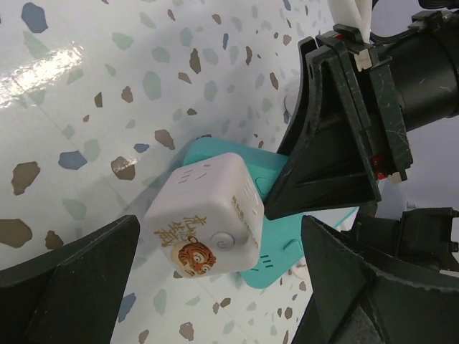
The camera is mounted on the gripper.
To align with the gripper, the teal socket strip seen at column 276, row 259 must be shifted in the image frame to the left.
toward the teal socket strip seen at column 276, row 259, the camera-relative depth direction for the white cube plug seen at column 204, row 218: farther
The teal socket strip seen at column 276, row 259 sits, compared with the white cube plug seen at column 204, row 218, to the right in the photo.
